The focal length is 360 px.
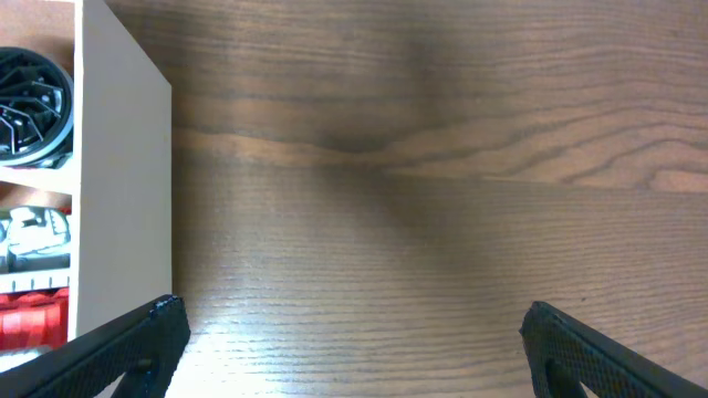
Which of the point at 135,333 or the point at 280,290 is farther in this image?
the point at 280,290

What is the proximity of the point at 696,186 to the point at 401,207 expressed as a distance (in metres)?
0.255

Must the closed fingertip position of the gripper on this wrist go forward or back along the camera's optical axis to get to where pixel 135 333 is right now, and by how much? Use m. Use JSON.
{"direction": "back", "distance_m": 0.019}

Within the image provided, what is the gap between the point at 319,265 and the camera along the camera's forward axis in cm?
23.8

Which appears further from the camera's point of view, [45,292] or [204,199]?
[204,199]

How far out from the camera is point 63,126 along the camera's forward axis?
148mm

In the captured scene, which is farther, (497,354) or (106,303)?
(497,354)

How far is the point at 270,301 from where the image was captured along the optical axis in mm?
230

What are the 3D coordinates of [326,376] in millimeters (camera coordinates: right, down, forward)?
(-15, 115, 230)

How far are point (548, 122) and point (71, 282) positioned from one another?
308 mm

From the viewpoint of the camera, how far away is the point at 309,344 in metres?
0.231

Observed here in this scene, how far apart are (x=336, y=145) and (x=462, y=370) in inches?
7.00

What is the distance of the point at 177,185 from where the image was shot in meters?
0.230

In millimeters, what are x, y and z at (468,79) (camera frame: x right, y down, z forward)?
(90, -90, 273)

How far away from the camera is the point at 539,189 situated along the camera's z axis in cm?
27.1

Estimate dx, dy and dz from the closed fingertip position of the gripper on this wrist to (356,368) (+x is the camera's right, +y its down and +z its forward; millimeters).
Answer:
(4, 77, 139)

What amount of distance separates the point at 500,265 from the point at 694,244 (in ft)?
0.562

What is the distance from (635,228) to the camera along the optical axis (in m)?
0.280

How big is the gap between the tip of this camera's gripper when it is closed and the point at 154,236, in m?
0.144

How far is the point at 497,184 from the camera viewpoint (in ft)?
0.872

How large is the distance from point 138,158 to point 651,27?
0.407 metres

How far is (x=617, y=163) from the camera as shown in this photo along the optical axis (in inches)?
11.22

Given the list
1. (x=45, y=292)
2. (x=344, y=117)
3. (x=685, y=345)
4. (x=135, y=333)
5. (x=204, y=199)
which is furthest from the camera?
(x=685, y=345)

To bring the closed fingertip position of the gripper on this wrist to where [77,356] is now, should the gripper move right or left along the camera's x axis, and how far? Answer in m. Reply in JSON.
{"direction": "left", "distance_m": 0.047}

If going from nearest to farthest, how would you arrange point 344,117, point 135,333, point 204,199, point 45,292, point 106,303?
point 135,333 → point 106,303 → point 45,292 → point 204,199 → point 344,117

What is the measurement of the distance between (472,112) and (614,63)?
0.139m

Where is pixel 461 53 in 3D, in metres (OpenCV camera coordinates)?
(0.085, -0.111, 0.274)
